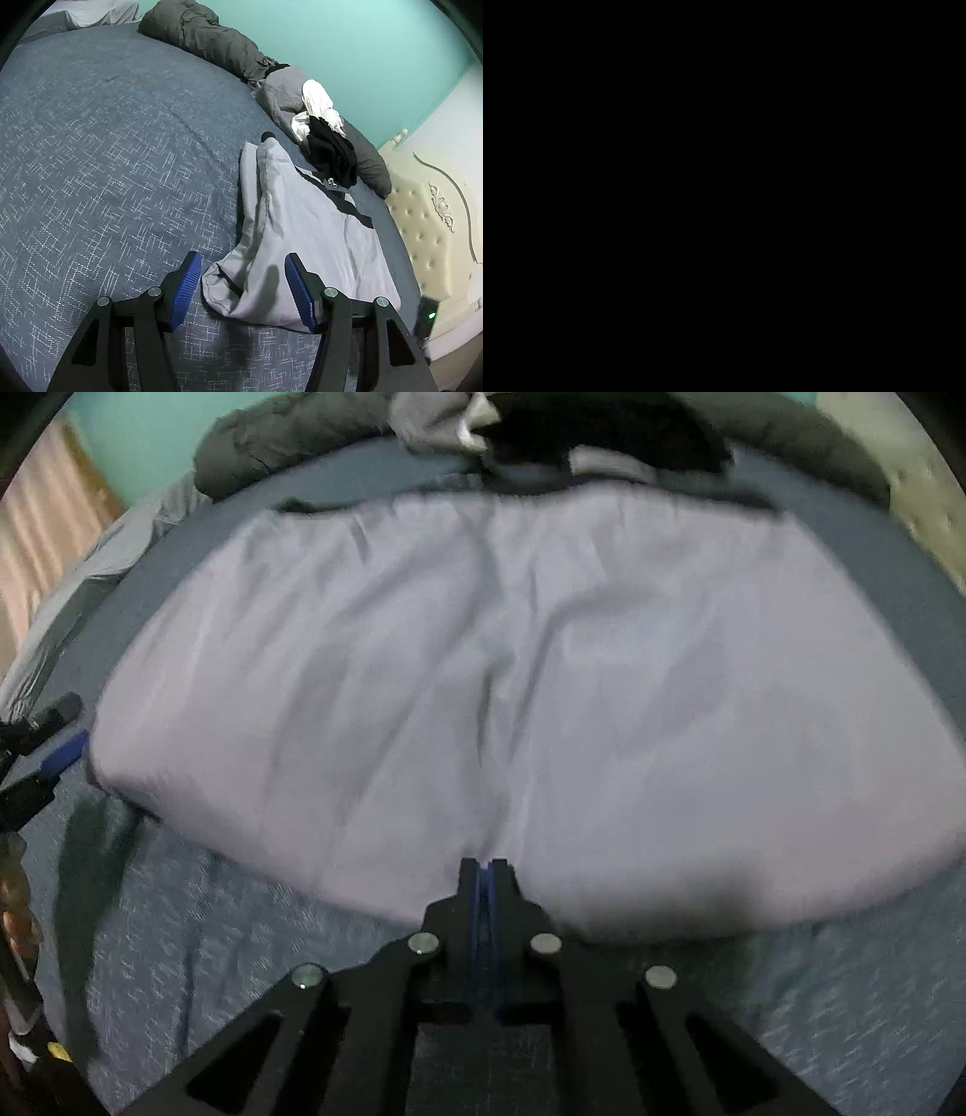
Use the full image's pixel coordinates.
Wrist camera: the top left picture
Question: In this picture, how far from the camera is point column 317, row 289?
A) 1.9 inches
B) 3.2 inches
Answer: B) 3.2 inches

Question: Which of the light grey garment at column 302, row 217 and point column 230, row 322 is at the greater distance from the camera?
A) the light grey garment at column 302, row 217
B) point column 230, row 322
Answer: A) the light grey garment at column 302, row 217

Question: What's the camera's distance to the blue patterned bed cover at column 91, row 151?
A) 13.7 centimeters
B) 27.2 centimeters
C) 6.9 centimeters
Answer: A) 13.7 centimeters

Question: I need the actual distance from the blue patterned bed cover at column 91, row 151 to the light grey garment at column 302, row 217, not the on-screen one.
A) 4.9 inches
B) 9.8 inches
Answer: B) 9.8 inches

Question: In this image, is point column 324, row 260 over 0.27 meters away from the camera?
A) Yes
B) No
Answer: B) No

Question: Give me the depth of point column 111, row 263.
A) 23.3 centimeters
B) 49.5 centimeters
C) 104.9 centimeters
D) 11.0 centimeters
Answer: D) 11.0 centimeters

